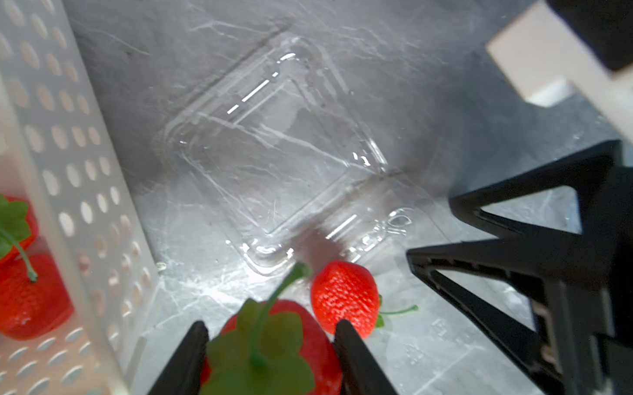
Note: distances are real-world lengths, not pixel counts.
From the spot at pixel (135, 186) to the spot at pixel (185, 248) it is 0.045 m.
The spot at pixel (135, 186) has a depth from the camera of 0.155 m.
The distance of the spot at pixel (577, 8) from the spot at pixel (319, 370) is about 0.127 m.
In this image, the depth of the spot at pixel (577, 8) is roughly 0.100 m.
